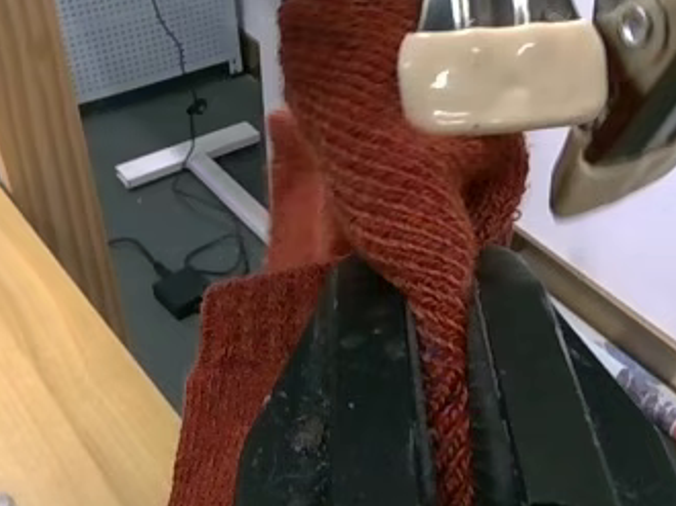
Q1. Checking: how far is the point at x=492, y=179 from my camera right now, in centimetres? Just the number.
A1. 8.5

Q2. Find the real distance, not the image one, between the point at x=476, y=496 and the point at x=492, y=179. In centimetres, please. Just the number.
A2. 3.4

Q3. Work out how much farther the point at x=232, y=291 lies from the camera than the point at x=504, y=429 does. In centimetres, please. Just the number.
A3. 4.1

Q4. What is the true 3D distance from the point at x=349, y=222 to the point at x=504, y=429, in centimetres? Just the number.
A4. 2.6

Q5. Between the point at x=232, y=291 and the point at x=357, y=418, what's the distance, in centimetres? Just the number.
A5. 4.4

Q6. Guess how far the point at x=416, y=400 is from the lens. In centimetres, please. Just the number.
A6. 6.7

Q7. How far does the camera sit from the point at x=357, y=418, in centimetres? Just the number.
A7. 6.5

